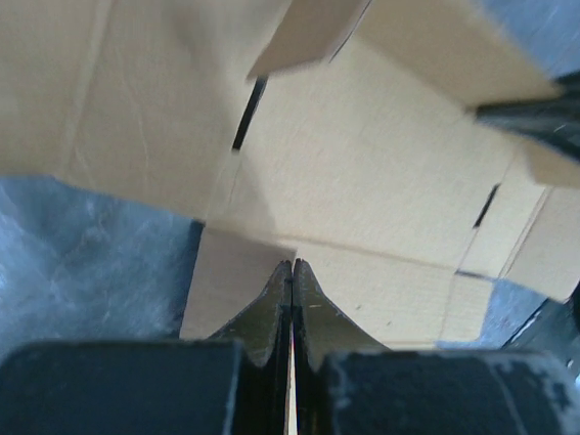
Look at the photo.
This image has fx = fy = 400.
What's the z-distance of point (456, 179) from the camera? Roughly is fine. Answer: 23 cm
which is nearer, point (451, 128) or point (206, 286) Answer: Point (206, 286)
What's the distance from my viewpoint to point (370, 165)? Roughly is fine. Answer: 20 cm
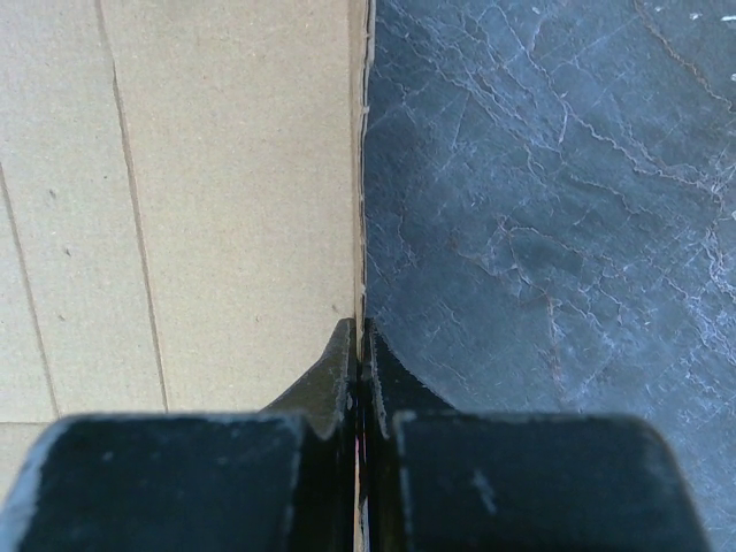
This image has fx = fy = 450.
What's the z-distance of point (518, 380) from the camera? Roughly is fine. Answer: 19 cm
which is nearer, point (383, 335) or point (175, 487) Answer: Point (175, 487)
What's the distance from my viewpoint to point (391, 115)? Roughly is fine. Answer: 16 cm
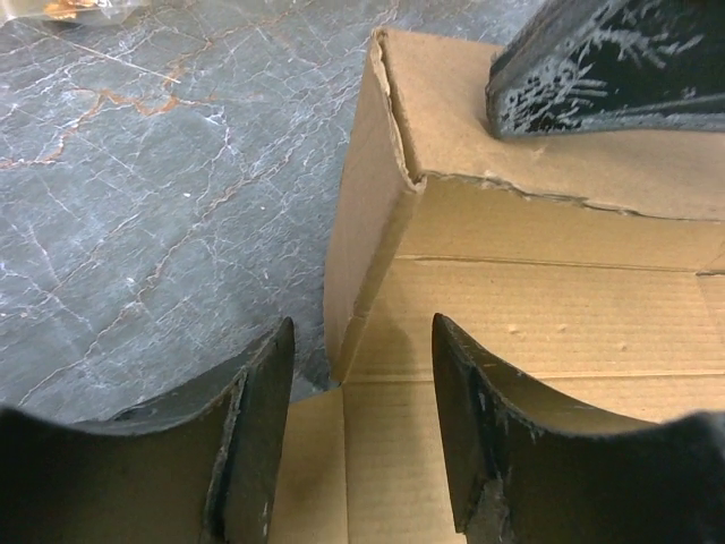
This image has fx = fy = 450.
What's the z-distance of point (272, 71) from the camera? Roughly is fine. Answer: 20 cm
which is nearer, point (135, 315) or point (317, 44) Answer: Point (135, 315)
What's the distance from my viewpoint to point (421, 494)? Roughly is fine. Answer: 15 cm
